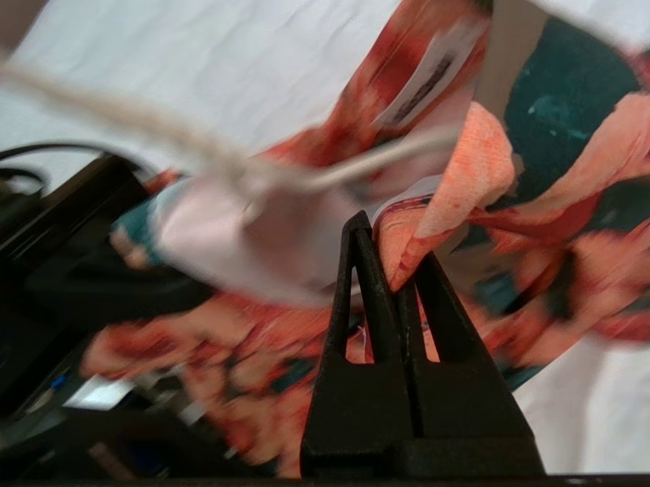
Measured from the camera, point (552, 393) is 40.1cm away.
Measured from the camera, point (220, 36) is 61.3cm away.
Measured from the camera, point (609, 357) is 38.7cm away.
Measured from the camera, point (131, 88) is 64.7cm away.
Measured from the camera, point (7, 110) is 73.0cm away.
